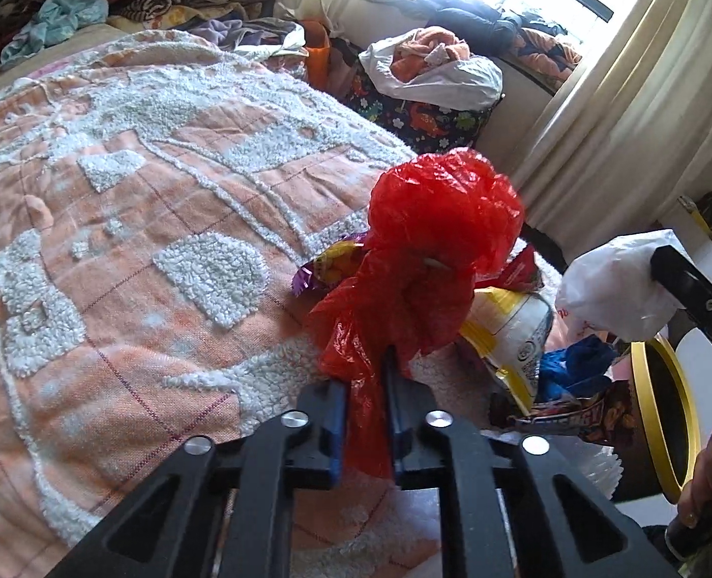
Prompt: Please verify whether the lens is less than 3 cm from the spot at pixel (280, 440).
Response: No

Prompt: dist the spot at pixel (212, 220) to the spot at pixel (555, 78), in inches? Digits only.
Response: 54.0

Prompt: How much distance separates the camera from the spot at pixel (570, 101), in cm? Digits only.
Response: 76.1

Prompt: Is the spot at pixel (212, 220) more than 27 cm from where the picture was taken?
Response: No

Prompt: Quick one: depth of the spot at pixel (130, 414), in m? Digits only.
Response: 0.085

